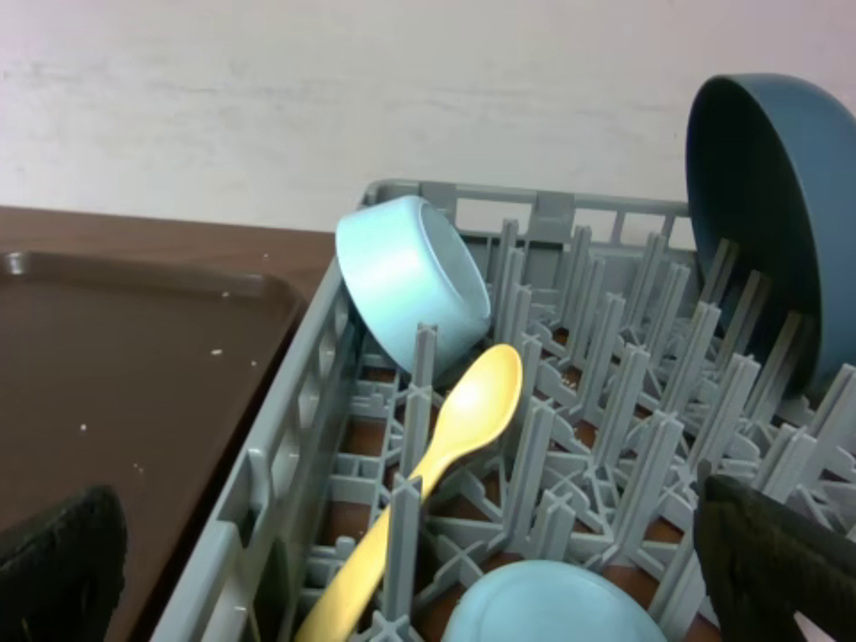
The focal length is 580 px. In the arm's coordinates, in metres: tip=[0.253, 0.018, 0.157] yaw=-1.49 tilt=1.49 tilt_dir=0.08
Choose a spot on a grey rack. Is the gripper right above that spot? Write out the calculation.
Grey rack: at (840, 462)
Where the gripper would land: below the image
Offset right in the image ~ 0.256 m
Offset up in the image ~ 0.183 m
Image right, in the arm's axes = (cos(yaw), sin(yaw)) = (cos(-1.49), sin(-1.49)) = (0.081, -0.997)
Image up, in the arm's axes = (-sin(yaw), cos(yaw)) = (0.997, 0.081)
Move = offset right * image right + offset up * image up = 0.256 * (0.081, -0.997) + 0.183 * (0.997, 0.081) = (0.203, -0.240) m
Goal = tip + move = (0.253, 0.018) + (0.203, -0.240) = (0.456, -0.222) m
Length of the move = sqrt(0.203**2 + (-0.240)**2) = 0.314 m
Lined up (within 0.02 m)? 0.314 >= 0.02, so no
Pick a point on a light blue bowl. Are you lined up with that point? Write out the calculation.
Light blue bowl: at (412, 279)
Where the gripper would land: below the image
Offset right in the image ~ 0.008 m
Offset up in the image ~ 0.221 m
Image right, in the arm's axes = (cos(yaw), sin(yaw)) = (cos(-1.49), sin(-1.49)) = (0.081, -0.997)
Image up, in the arm's axes = (-sin(yaw), cos(yaw)) = (0.997, 0.081)
Move = offset right * image right + offset up * image up = 0.008 * (0.081, -0.997) + 0.221 * (0.997, 0.081) = (0.221, 0.010) m
Goal = tip + move = (0.253, 0.018) + (0.221, 0.010) = (0.474, 0.028) m
Length of the move = sqrt(0.221**2 + 0.010**2) = 0.221 m
Lined up (within 0.02 m)? 0.221 >= 0.02, so no
